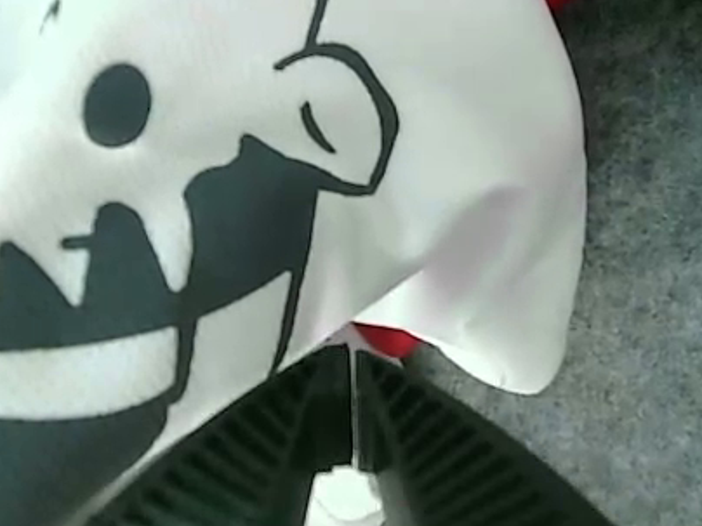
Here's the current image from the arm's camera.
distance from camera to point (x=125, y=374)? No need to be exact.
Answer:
10 cm
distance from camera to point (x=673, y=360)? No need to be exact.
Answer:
19 cm
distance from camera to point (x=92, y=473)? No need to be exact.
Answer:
10 cm
